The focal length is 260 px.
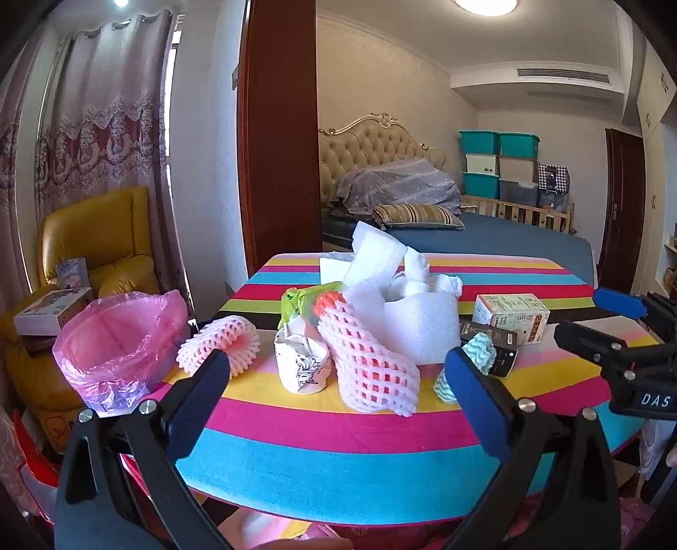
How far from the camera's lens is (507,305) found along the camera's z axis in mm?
279

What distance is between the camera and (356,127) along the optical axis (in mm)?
2116

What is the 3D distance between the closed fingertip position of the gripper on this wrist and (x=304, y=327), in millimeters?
115

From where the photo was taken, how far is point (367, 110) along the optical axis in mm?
2217

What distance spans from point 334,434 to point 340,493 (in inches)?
2.26

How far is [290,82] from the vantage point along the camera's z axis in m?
0.68

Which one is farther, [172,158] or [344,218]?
[344,218]

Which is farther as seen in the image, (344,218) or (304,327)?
(344,218)

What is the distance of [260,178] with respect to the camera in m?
0.74

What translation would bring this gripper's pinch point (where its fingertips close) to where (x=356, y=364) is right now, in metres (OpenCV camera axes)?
(0.013, 0.026, 0.048)

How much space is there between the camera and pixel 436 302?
0.24 metres

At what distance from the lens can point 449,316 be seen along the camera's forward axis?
0.24 m

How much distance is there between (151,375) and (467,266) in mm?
619

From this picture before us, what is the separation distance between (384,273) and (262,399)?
187 millimetres

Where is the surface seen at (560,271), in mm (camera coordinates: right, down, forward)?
(588, -18, 505)

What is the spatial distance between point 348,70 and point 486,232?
6.653 ft

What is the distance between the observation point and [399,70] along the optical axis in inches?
90.28

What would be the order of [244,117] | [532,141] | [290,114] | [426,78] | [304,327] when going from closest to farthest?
1. [304,327]
2. [244,117]
3. [290,114]
4. [532,141]
5. [426,78]

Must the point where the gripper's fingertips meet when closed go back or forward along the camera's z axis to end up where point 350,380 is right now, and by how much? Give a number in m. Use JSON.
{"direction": "forward", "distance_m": 0.053}

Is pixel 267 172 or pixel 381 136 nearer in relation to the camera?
pixel 267 172

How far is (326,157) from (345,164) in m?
0.20

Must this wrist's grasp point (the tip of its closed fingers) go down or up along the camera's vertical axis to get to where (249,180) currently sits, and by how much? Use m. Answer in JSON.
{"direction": "up", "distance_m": 0.330}

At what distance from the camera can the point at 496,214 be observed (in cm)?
299.7

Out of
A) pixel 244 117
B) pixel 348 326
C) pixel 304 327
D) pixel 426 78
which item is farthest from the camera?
pixel 426 78

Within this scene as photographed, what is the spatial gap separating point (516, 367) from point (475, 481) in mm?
158

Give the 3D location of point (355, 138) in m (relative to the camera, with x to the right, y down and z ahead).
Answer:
(0.157, -1.267, 2.130)

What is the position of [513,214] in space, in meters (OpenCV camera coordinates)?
(2.270, -0.828, 2.762)
